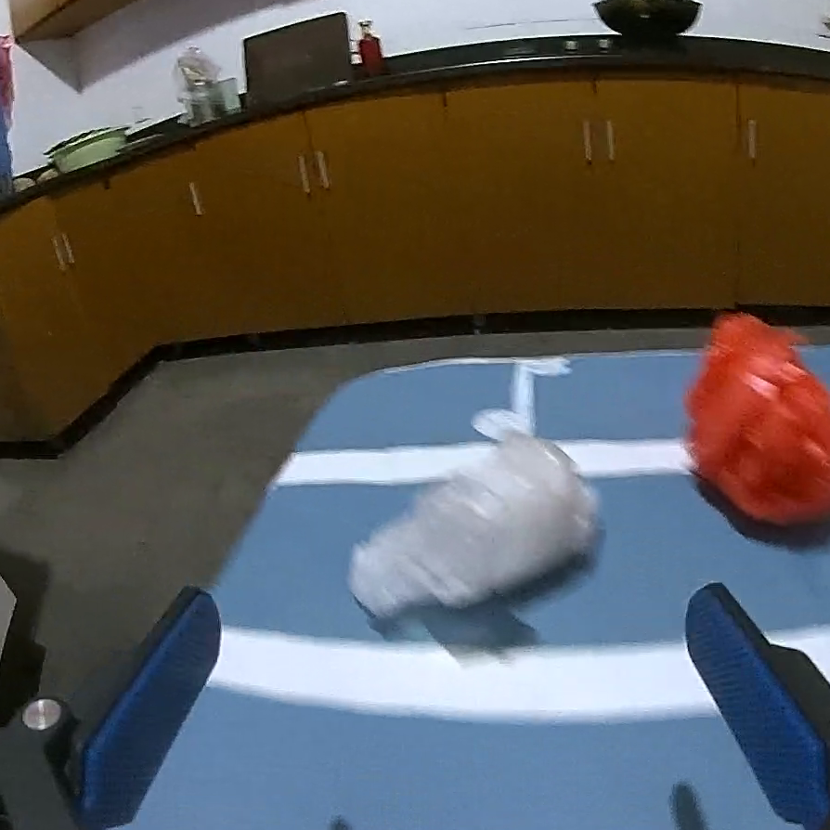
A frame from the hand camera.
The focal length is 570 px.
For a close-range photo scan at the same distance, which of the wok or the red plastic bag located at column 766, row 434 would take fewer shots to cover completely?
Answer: the red plastic bag
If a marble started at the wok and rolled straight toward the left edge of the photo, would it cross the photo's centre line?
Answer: yes
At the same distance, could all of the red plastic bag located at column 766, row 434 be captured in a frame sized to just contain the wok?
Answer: yes
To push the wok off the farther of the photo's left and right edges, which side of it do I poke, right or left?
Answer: right
